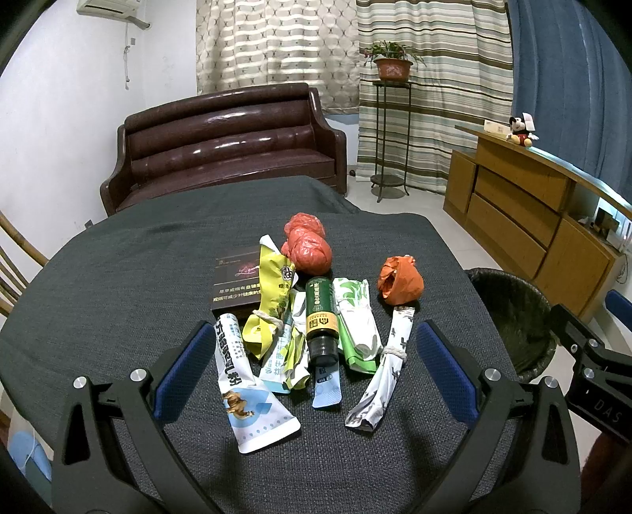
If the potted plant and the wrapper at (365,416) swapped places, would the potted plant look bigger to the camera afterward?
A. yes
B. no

A. yes

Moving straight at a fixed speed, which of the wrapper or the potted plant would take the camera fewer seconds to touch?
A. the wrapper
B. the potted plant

A. the wrapper

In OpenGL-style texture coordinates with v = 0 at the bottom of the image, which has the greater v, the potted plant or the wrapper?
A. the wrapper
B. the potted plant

B. the potted plant

